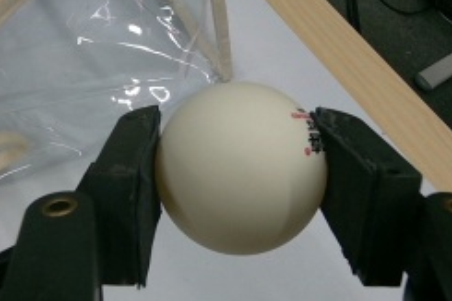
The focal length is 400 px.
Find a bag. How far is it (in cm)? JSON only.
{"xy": [43, 52], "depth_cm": 35.0}
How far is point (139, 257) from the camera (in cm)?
7.4
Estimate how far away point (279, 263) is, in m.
0.301
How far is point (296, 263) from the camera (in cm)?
30.4
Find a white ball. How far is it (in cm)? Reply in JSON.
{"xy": [242, 165], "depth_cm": 8.1}
